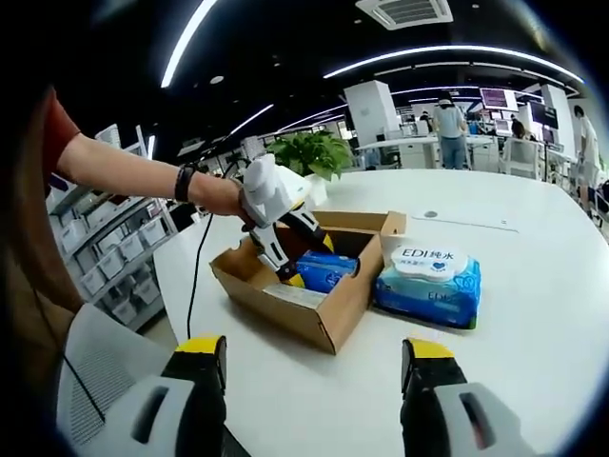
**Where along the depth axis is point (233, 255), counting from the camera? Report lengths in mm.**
around 411 millimetres

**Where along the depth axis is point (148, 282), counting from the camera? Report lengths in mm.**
around 1781 millimetres

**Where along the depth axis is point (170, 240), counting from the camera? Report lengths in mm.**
around 1223 millimetres

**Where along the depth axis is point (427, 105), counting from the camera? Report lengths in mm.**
around 4508 millimetres

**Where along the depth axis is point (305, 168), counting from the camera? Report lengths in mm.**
around 660 millimetres

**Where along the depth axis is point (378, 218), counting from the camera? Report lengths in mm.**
around 428 millimetres

